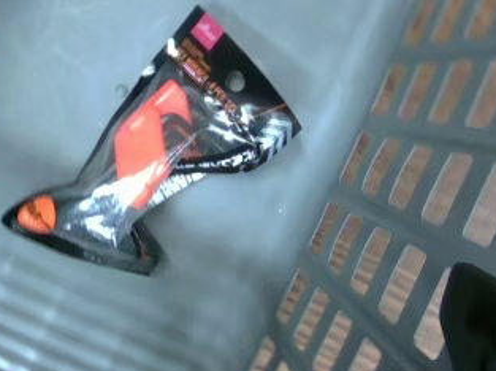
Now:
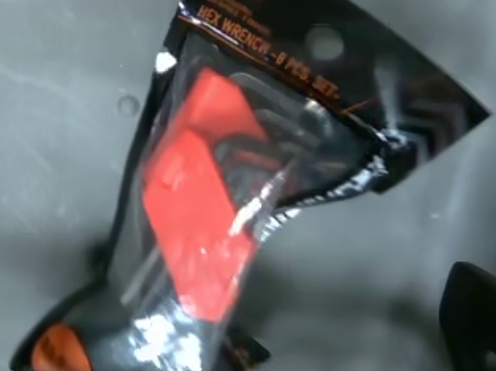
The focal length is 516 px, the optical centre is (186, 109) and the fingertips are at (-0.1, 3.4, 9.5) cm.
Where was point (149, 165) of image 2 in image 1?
[124, 120]
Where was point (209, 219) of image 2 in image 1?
[149, 153]
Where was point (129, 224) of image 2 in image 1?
[101, 151]
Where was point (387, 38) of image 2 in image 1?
[267, 86]
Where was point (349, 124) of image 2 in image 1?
[238, 127]
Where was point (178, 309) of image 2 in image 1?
[116, 197]
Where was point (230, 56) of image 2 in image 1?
[186, 77]
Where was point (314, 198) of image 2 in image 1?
[209, 164]
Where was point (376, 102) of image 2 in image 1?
[254, 119]
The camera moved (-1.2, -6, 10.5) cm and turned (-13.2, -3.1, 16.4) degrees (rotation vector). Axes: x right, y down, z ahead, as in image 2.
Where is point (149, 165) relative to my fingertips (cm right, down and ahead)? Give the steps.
Match in image 1: (124, 120)
Lens distortion: small
Corrected for the turn = (124, 120) rotated by (13.2, 3.1, -16.4) degrees = (140, 15)
Parallax in y = 15 − 165 = -150 px
Pixels from centre = 15 − 109 = -94 px
Depth = (focal length × move down − pixels from centre × move ahead) ÷ parallax = (516 × (-6) − (-94) × 10.5) ÷ (-150) = (-3096 − (-987)) ÷ (-150) = -2109 ÷ (-150) = 14.1 cm
Right of the camera = (x − centre x) × depth ÷ focal length = (149 − 186) × 14.1 ÷ 516 = -1.0 cm
Down from the camera = (y − centre y) × depth ÷ focal length = (165 − 109) × 14.1 ÷ 516 = 1.5 cm
Offset = (right, down, depth) − fingertips = (-1.0, 1.5, 14.1) − (-0.1, 3.4, 9.5) = (-0.9, -1.9, 4.6) cm
Between the fingers? no
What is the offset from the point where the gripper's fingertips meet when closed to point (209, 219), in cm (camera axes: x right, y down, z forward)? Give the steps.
Match in image 1: (149, 153)
Lens distortion: small
Corrected for the turn = (149, 153) rotated by (13.2, 3.1, -16.4) degrees = (174, 40)
Parallax in y = 40 − 219 = -179 px
Pixels from centre = 40 − 109 = -69 px
Depth = (focal length × move down − pixels from centre × move ahead) ÷ parallax = (516 × (-6) − (-69) × 10.5) ÷ (-179) = (-3096 − (-724.5)) ÷ (-179) = -2371.5 ÷ (-179) = 13.2 cm
Right of the camera = (x − centre x) × depth ÷ focal length = (209 − 186) × 13.2 ÷ 516 = 0.6 cm
Down from the camera = (y − centre y) × depth ÷ focal length = (219 − 109) × 13.2 ÷ 516 = 2.8 cm
Offset = (right, down, depth) − fingertips = (0.6, 2.8, 13.2) − (-0.1, 3.4, 9.5) = (0.7, -0.6, 3.7) cm
Between the fingers? no
